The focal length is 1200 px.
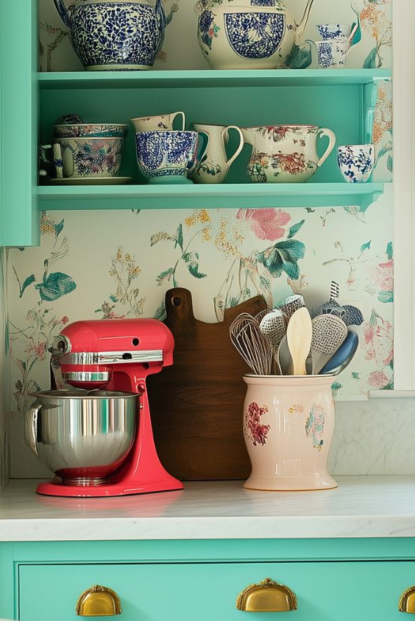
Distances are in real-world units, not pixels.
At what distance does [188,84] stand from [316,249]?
1.55 ft

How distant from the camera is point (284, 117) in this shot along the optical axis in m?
2.73

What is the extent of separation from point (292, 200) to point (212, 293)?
0.28m

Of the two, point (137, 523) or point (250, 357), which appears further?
point (250, 357)

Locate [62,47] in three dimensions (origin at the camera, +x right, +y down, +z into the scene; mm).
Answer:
(-329, -597, 2739)

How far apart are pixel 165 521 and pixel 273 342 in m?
0.60

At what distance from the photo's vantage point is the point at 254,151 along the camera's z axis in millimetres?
2582

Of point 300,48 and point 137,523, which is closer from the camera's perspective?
point 137,523

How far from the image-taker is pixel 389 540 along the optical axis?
2150 mm

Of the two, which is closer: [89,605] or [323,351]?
[89,605]

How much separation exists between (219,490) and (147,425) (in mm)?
227

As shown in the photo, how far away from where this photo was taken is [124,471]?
2431mm

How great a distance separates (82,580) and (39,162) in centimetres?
93

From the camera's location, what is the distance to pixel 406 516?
7.01 feet

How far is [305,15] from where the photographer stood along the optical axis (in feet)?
8.71

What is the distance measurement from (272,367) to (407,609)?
0.65 meters

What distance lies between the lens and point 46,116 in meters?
2.74

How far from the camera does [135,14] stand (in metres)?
2.53

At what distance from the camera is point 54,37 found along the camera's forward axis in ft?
8.97

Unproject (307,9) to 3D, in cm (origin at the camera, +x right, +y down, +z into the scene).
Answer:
(22, -66, 263)

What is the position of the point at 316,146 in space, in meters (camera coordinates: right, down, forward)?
(0.24, -0.36, 2.61)
